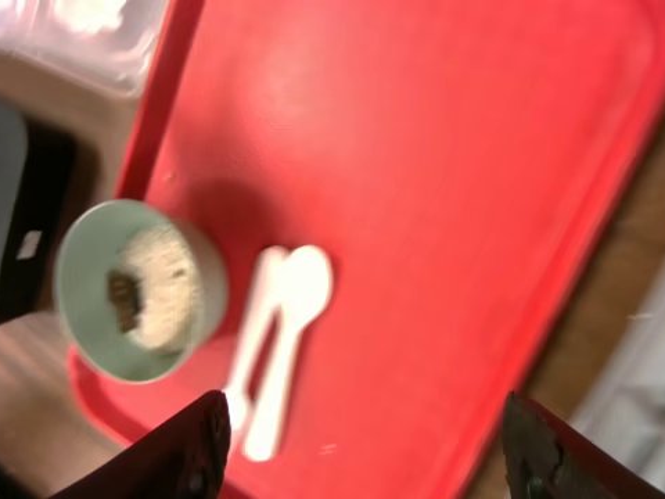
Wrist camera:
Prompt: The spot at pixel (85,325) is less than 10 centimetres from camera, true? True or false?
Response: False

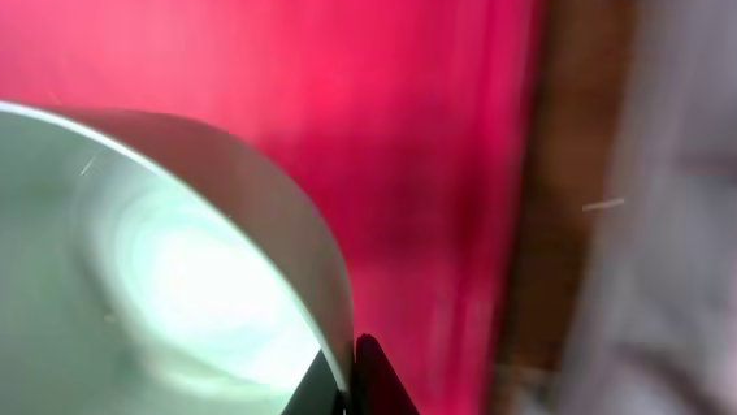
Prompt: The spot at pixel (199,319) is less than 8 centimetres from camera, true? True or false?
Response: False

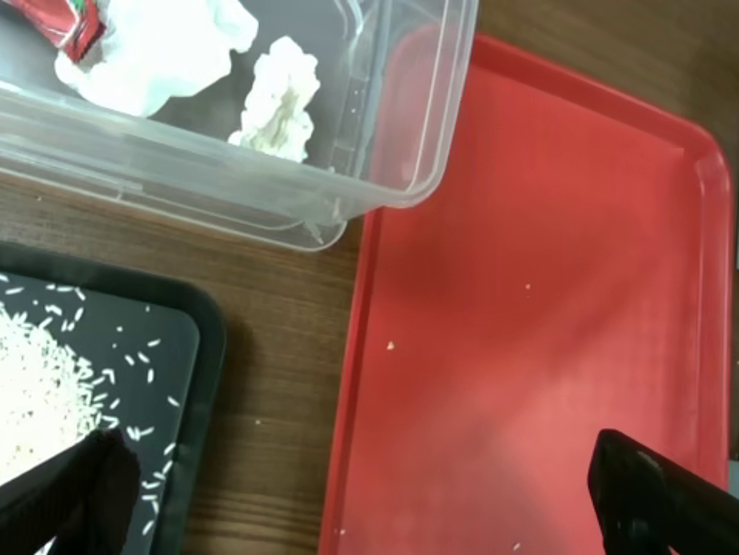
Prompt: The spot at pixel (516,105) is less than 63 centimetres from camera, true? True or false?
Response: True

